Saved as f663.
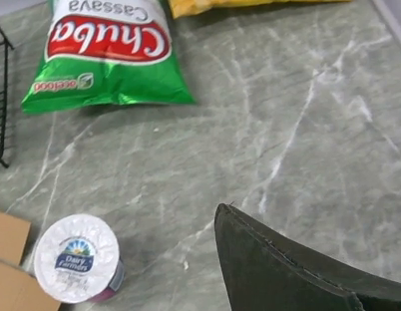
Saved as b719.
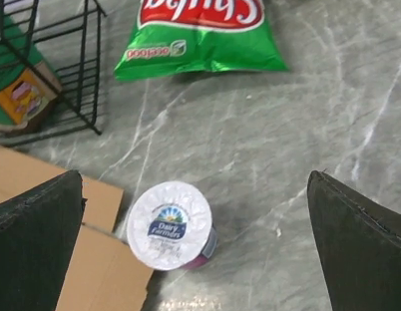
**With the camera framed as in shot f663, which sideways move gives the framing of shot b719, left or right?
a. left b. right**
a.

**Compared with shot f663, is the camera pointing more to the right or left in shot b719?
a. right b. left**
b.

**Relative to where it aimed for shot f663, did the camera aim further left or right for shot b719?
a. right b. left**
b.

